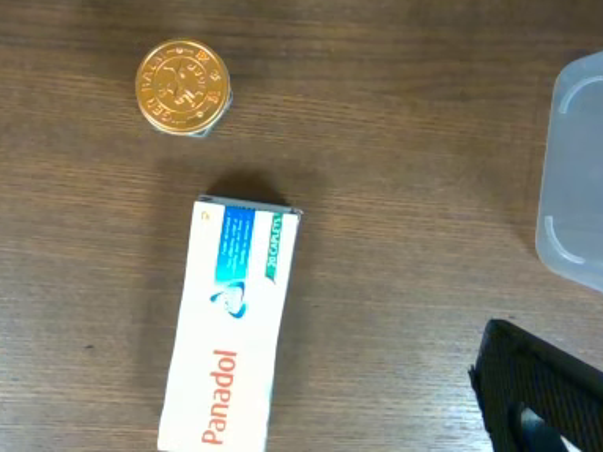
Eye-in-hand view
(1) From the middle of the image, which direction, left or right, should a sideways sweep go so that it meets the gold-lidded small jar on its way to the border?
Solution: left
(2) If the robot kept only the right half of the image, would the gold-lidded small jar still be visible?
Solution: no
